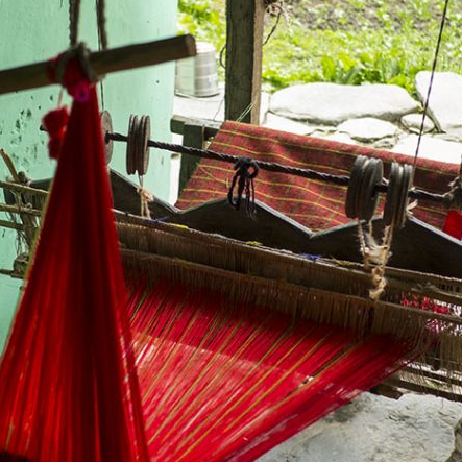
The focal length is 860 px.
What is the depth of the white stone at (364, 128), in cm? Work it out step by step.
Opposite edges: (337, 129), (398, 129)
True size ≈ 39.7 cm
Size in pixels = 398 - 337 = 61 px
Depth = focal length · true size / size in pixels = 860 · 39.7 / 61 = 559.7 cm
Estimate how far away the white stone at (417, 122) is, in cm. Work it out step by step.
Opposite edges: (402, 125), (433, 121)
True size ≈ 21.2 cm
Size in pixels = √((433 - 402)² + (125 - 121)²) = 31 px
Depth = focal length · true size / size in pixels = 860 · 21.2 / 31 = 588.1 cm
